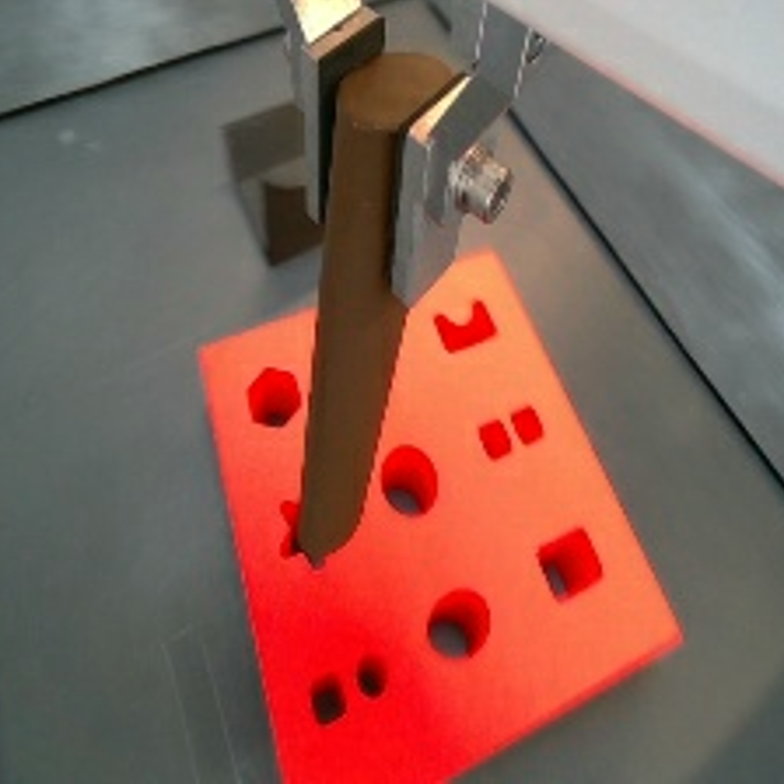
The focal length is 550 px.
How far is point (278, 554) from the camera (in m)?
0.314
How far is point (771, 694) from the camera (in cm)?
34.4
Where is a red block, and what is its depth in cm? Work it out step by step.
Location: (491, 579)
Opposite edges: (247, 588), (599, 471)
Span in pixels = sqrt((599 - 247)^2 + (588 - 471)^2) = 371 px
Real span: about 22.5 cm
Distance from the camera = focal length * real span / span in pixels = 550 * 22.5 / 371 = 33.4 cm
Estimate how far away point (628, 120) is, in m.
0.495
